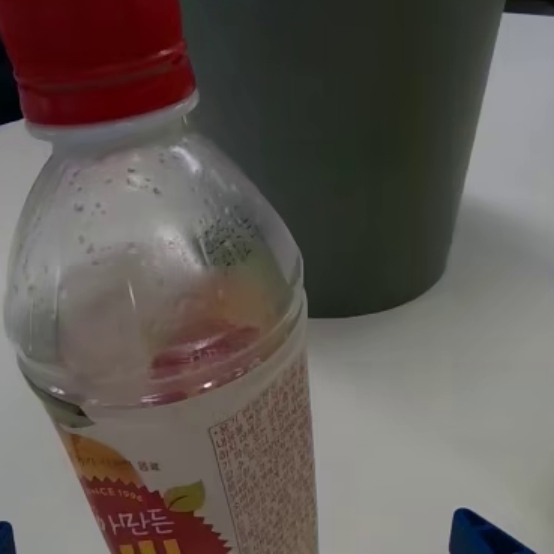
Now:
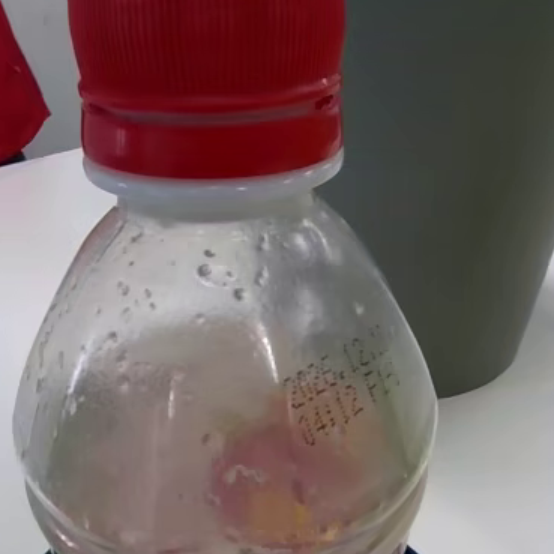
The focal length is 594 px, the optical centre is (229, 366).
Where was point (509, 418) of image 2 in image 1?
[435, 324]
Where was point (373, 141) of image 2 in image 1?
[284, 70]
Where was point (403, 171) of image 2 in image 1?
[314, 97]
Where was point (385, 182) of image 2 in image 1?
[299, 108]
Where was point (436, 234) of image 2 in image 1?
[350, 154]
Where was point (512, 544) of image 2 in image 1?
[430, 424]
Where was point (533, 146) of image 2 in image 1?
[428, 67]
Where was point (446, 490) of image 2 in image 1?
[375, 386]
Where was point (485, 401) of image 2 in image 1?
[415, 312]
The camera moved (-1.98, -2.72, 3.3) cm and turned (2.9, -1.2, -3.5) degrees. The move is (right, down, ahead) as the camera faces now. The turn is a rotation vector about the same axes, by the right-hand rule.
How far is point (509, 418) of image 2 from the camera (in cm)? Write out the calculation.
In image 1: (435, 324)
Lens distortion: small
With the camera's turn undone = (435, 324) rotated by (-2.9, 1.2, 3.5) degrees = (450, 367)
Shift in x = 450 − 509 = -59 px
Pixels from centre = 450 − 229 = 221 px
Depth = (focal length × move right − pixels from centre × move ahead) / shift = (594 × (-1.98) − 221 × 3.3) / (-59) = (-1176.12 − 729.3) / (-59) = -1905.42 / (-59) = 32.3 cm
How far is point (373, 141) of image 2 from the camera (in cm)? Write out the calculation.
In image 1: (284, 70)
Lens distortion: small
With the camera's turn undone = (284, 70) rotated by (-2.9, 1.2, 3.5) degrees = (312, 110)
Shift in x = 312 − 373 = -61 px
Pixels from centre = 312 − 229 = 83 px
Depth = (focal length × move right − pixels from centre × move ahead) / shift = (594 × (-1.98) − 83 × 3.3) / (-61) = (-1176.12 − 273.9) / (-61) = -1450.02 / (-61) = 23.8 cm
